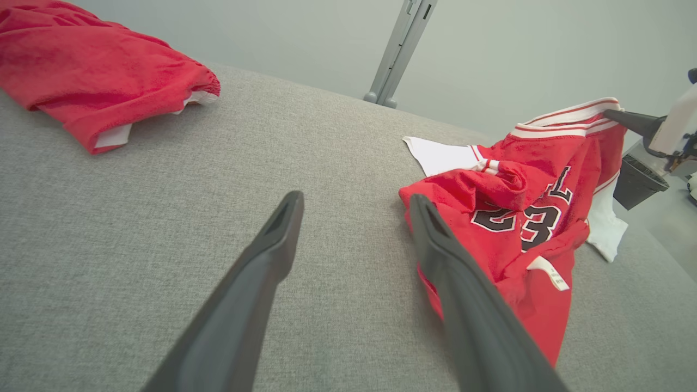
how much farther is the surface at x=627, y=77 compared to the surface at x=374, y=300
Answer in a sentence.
It's 61.2 centimeters deeper.
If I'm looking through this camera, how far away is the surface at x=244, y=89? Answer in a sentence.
It's roughly 34.3 centimeters from the lens.
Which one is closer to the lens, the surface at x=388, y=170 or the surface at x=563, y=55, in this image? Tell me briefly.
Should be the surface at x=388, y=170.
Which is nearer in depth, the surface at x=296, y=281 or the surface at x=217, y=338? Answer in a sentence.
The surface at x=217, y=338 is closer to the camera.
